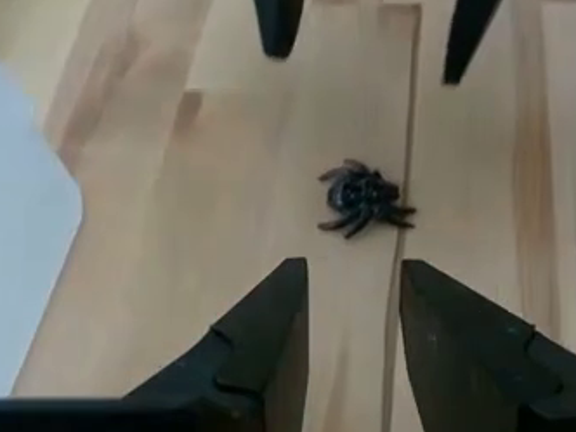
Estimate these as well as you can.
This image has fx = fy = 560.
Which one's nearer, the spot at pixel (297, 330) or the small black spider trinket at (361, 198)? The spot at pixel (297, 330)
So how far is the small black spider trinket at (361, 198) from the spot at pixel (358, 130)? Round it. Roughly 3 cm
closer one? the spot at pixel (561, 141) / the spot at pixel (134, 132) The spot at pixel (561, 141)
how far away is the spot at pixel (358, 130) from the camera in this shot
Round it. Roughly 19 cm
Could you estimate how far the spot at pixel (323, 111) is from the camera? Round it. Roughly 20 cm
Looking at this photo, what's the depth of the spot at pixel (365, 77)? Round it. Roughly 20 cm
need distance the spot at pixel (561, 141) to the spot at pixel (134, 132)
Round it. Roughly 15 cm
